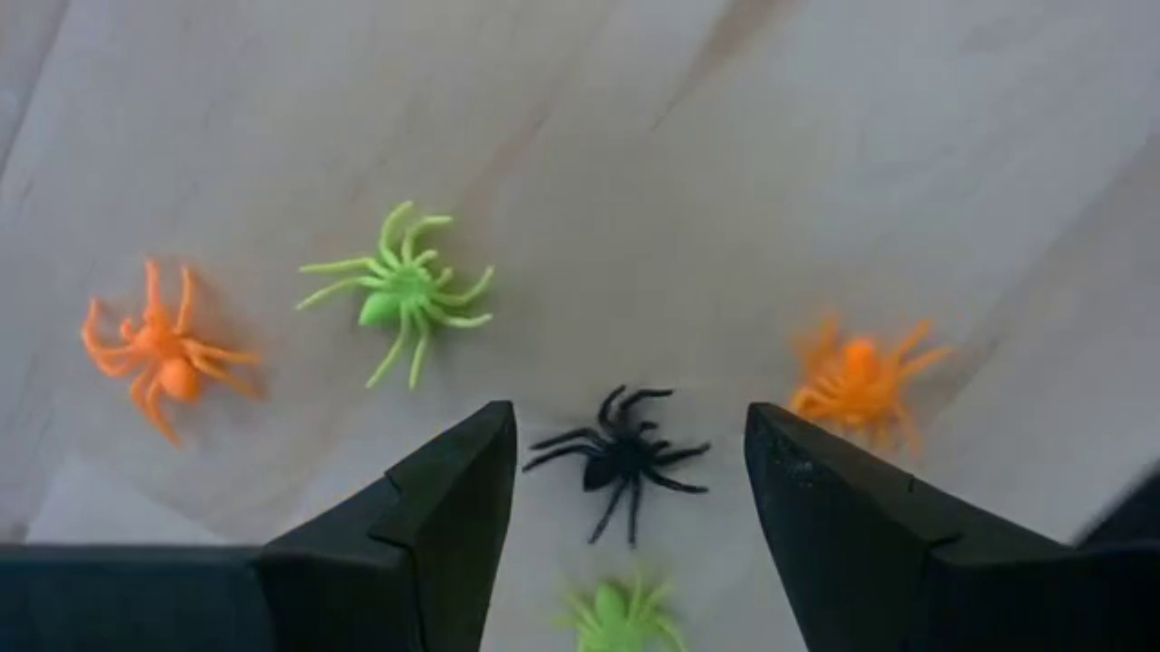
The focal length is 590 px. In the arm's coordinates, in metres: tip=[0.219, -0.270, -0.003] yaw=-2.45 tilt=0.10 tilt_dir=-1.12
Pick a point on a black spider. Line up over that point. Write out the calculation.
Black spider: pixel (617, 455)
Where the gripper would land: (634, 420)
Error right in the picture ≈ -0.004 m
Error up in the picture ≈ -0.007 m
Picture right, in the arm's axes = (cos(yaw), sin(yaw)) = (cos(-2.45), sin(-2.45)) = (-0.770, -0.638)
Picture up, in the arm's axes = (-sin(yaw), cos(yaw)) = (0.638, -0.770)
Move = error right × picture right + error up × picture up = -0.004 × (-0.770, -0.638) + (-0.007) × (0.638, -0.770) = (-0.001, 0.008) m
New position = tip + move = (0.219, -0.270) + (-0.001, 0.008) = (0.218, -0.262) m
Length of the move = √((-0.001)² + 0.008²) = 0.008 m
Lined up already (within 0.02 m)? 0.008 < 0.02, so yes
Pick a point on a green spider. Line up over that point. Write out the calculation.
Green spider: pixel (403, 301)
Where the gripper would land: (634, 420)
Error right in the picture ≈ -0.043 m
Error up in the picture ≈ 0.024 m
Picture right, in the arm's axes = (cos(yaw), sin(yaw)) = (cos(-2.45), sin(-2.45)) = (-0.770, -0.638)
Picture up, in the arm's axes = (-sin(yaw), cos(yaw)) = (0.638, -0.770)
Move = error right × picture right + error up × picture up = -0.043 × (-0.770, -0.638) + 0.024 × (0.638, -0.770) = (0.048, 0.009) m
New position = tip + move = (0.219, -0.270) + (0.048, 0.009) = (0.267, -0.261) m
Length of the move = √(0.048² + 0.009²) = 0.049 m
Lined up already (within 0.02 m)? 0.049 ≥ 0.02, so no
